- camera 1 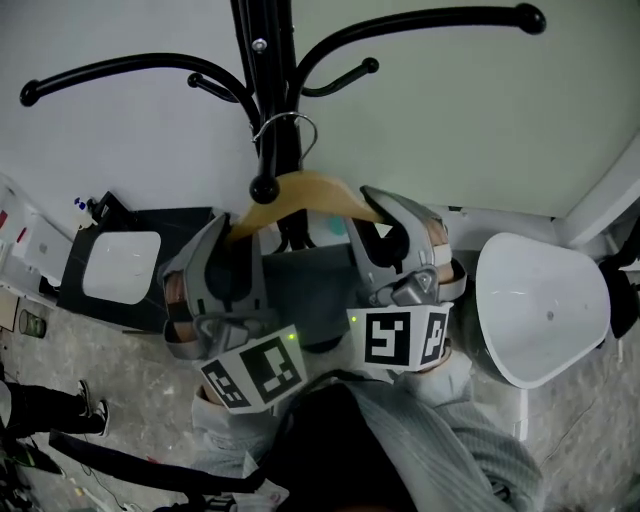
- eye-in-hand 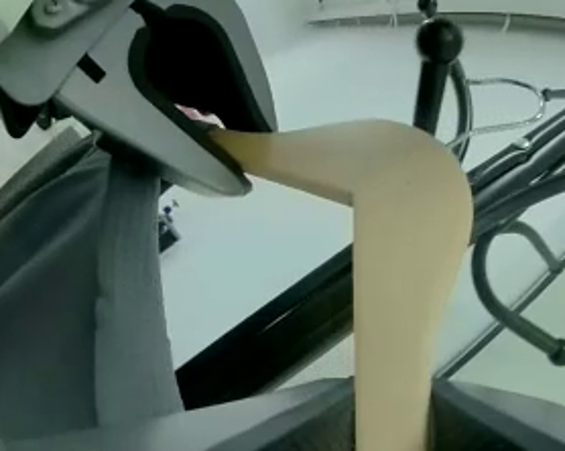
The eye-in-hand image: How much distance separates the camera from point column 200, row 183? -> It's 15.6 cm away.
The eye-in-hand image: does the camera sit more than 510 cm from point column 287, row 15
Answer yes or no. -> No
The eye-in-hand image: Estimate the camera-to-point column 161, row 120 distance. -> Approximately 14.0 cm.
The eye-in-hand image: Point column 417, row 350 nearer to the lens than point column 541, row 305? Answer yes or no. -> Yes
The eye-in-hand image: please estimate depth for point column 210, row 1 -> Depth: 14.5 cm.
